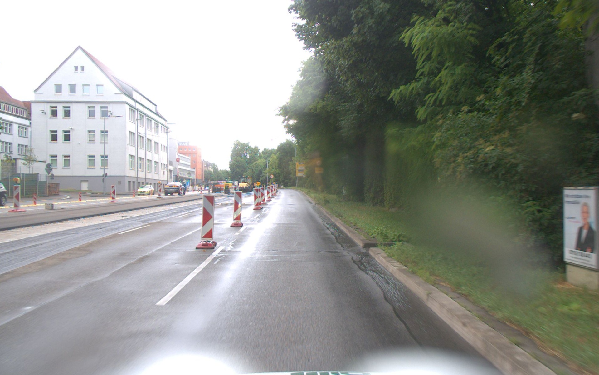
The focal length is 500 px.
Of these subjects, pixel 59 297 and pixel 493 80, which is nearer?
pixel 59 297

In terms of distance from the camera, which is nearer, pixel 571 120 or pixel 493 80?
pixel 571 120

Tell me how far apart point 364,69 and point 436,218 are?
5741 mm

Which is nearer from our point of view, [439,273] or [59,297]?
[59,297]

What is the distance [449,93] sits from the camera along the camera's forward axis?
37.0ft

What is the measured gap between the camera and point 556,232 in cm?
848

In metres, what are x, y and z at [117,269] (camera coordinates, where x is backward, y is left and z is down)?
(-9.08, 3.37, 1.47)

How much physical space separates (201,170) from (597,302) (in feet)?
29.9

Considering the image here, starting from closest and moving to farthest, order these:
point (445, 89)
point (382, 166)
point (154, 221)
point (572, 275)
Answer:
1. point (572, 275)
2. point (445, 89)
3. point (154, 221)
4. point (382, 166)

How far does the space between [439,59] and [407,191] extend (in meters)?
11.4

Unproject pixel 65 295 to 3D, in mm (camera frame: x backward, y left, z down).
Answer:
(-7107, 3363, 1487)

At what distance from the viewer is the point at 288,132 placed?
3445 cm

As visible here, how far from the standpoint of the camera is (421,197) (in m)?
21.1

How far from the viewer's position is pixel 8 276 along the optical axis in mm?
8474

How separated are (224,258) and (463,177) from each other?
5109 millimetres

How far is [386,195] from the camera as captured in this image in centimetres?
2786

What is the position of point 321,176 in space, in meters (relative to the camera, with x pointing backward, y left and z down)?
(-65.77, -2.21, -1.00)

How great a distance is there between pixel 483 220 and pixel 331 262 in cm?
302

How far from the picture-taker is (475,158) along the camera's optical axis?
9.69 metres

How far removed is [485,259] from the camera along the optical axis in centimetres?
838

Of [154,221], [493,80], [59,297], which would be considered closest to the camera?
[59,297]

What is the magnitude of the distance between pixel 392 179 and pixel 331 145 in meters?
14.2

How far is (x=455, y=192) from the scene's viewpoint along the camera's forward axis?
34.2ft
